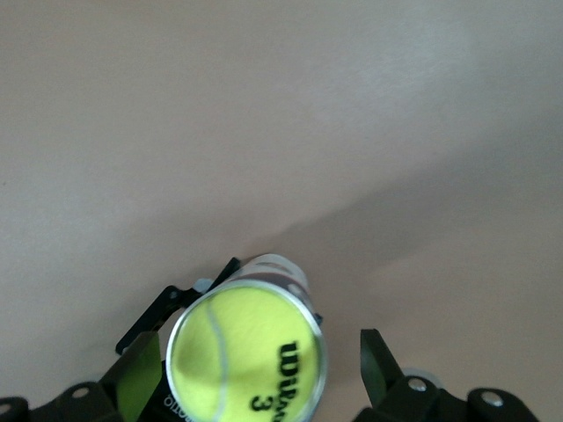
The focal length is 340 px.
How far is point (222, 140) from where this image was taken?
340 millimetres

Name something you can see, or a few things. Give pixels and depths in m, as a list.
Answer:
- yellow tennis ball (246,360): 0.164 m

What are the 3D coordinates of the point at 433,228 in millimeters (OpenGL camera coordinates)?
(159, -17, -360)

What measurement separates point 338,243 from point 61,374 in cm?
34.0

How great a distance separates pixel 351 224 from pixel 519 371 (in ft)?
0.872

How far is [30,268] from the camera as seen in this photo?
35.6 centimetres

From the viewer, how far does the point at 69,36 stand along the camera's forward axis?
0.321m

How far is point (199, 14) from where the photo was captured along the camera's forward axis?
321 millimetres

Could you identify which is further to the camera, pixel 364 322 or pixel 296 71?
pixel 364 322

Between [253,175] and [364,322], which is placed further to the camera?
[364,322]

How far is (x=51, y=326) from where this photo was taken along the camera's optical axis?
0.367 metres

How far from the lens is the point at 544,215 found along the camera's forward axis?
0.361 m

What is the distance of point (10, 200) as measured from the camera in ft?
1.128

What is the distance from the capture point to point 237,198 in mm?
350

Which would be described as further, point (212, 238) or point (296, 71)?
point (212, 238)

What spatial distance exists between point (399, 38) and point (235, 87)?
0.167 m

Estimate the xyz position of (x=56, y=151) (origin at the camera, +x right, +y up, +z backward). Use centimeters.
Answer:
(-22.7, 6.1, -33.8)

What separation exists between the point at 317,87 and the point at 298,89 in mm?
18
